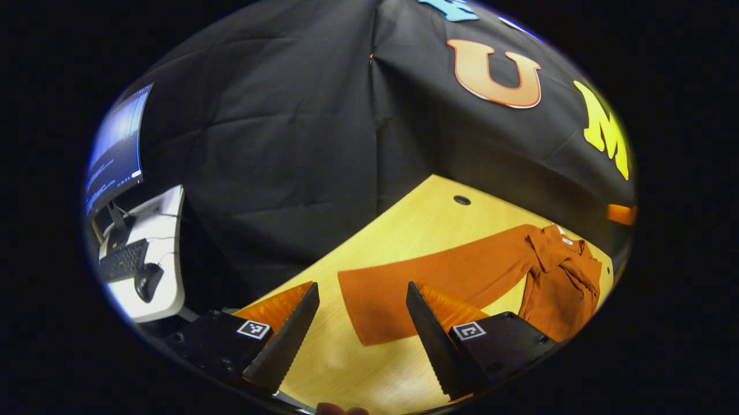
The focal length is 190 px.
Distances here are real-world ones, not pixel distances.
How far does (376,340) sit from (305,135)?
57.8 cm

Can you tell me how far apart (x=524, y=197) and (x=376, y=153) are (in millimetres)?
535

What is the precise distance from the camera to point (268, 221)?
576 mm

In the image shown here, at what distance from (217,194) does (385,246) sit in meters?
0.556

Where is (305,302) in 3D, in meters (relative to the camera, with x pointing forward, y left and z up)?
(0.108, 0.043, -0.071)

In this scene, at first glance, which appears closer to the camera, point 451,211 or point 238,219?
point 451,211

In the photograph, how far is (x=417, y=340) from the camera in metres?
0.166

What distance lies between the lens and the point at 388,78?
46.3 cm

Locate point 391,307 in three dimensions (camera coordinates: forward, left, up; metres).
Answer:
(0.211, -0.030, -0.141)

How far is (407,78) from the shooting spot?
434 millimetres

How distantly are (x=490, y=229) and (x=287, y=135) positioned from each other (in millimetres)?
617

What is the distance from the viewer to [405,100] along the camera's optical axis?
1.618ft

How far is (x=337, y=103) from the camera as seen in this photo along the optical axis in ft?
1.552

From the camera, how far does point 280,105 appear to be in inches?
16.12

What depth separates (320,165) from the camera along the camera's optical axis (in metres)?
0.556

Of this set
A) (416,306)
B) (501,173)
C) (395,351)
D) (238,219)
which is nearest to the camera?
(416,306)

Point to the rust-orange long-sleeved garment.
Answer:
[563,289]

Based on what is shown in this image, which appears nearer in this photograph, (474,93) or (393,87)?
(474,93)

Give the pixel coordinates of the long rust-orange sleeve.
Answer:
(428,282)

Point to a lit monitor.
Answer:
(116, 150)

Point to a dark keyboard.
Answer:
(123, 261)
